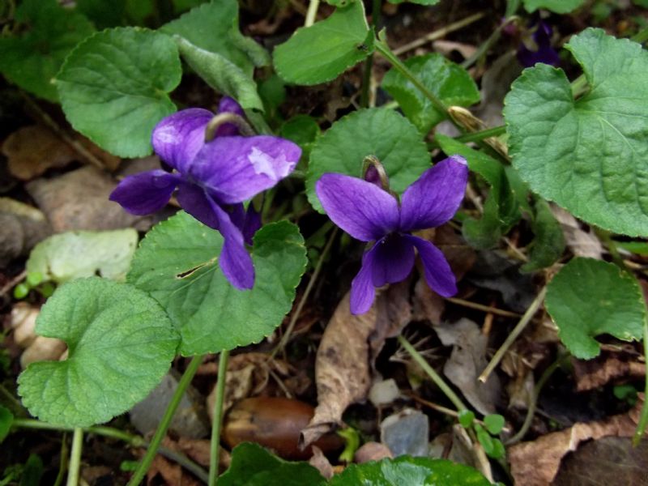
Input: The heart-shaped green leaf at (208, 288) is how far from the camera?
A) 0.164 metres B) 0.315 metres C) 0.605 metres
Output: A)
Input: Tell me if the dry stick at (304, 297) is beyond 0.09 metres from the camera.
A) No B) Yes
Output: B)
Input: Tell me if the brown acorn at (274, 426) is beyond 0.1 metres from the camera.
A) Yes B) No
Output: A)
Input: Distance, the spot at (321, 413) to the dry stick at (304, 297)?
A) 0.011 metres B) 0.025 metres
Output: B)
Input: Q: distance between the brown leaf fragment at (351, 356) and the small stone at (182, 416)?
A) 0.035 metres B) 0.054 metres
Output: A)
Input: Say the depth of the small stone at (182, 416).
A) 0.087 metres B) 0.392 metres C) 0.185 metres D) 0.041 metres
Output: C)
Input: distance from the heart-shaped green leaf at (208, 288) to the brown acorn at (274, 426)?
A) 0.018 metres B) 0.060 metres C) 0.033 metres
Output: C)
